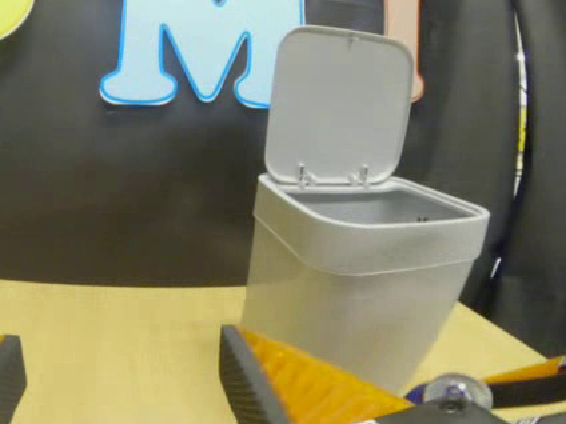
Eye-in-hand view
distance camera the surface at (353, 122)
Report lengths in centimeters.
54.7
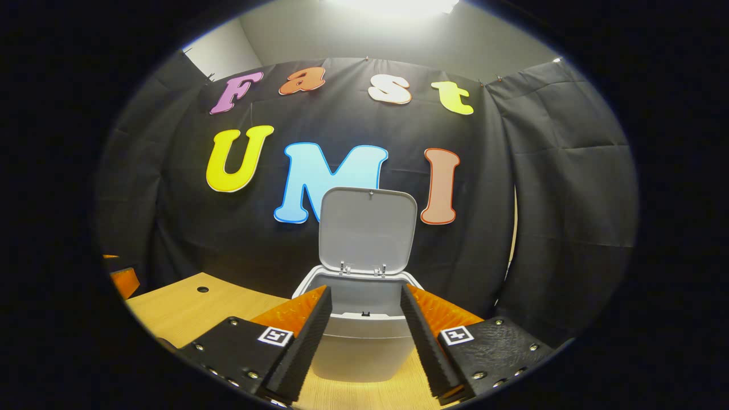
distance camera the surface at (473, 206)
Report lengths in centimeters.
62.9
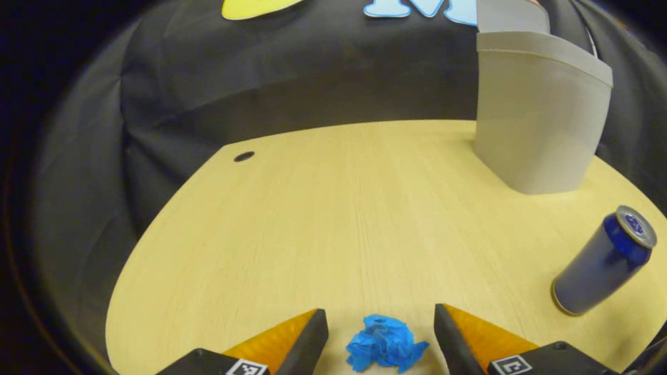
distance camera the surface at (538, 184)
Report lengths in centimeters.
25.5
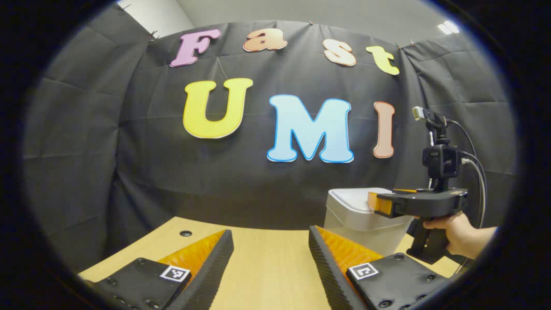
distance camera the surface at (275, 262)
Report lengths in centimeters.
46.7
